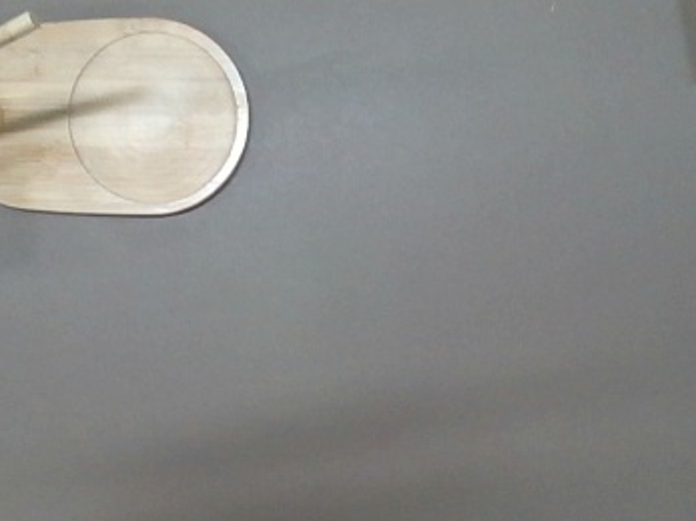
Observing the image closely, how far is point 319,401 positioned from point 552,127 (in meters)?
0.255

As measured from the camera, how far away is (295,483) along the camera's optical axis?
56.2 centimetres

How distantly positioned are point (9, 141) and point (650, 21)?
0.456m

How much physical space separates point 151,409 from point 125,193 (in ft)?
0.519

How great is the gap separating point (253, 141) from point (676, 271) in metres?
0.315

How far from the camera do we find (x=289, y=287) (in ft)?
1.838

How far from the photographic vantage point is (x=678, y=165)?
1.886ft

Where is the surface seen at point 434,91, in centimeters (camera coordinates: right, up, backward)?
(5.9, 11.8, -56.4)

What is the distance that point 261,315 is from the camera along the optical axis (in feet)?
1.835

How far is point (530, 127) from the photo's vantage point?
568 mm

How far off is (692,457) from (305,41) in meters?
0.410

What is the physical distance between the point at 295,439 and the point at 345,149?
213 millimetres

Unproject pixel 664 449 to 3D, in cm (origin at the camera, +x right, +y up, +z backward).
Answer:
(23.0, -13.9, -57.7)

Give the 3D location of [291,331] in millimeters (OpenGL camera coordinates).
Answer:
(-41, -52, -560)

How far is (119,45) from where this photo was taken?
0.543 metres

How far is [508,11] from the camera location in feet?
1.858

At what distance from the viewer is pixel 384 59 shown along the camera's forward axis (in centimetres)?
56.2

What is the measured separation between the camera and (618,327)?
0.574m
